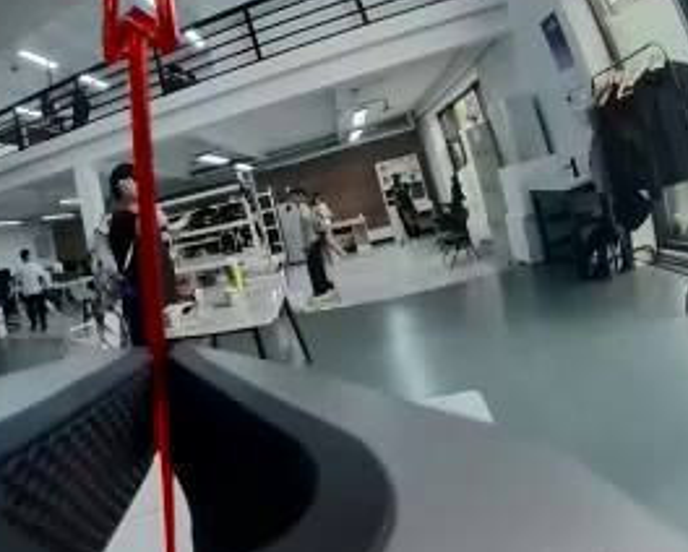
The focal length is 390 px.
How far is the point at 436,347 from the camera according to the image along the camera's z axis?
10.517 feet

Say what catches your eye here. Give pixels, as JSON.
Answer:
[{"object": "star stick", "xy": [149, 157]}]

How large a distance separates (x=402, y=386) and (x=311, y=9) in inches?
159.91

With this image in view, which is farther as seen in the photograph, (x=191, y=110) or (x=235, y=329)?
(x=191, y=110)

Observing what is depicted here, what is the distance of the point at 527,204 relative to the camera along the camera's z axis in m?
4.21

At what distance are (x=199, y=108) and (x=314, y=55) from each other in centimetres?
144.4

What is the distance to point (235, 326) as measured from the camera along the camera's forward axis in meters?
1.92

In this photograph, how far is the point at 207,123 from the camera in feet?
13.35

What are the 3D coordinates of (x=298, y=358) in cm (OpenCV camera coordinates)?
(-35.6, 68.9, 344.7)

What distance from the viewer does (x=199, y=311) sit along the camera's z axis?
2257mm

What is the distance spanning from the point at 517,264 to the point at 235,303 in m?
3.63

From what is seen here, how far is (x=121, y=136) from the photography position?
398.5 centimetres

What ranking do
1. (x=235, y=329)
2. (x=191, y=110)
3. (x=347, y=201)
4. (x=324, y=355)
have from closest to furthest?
(x=235, y=329) < (x=324, y=355) < (x=191, y=110) < (x=347, y=201)

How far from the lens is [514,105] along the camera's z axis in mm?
4225

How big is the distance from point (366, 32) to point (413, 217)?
368.6 centimetres

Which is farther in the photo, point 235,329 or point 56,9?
point 56,9

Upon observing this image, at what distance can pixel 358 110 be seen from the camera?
5.80 metres

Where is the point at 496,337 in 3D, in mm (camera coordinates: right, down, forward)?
(1103, 456, 3116)
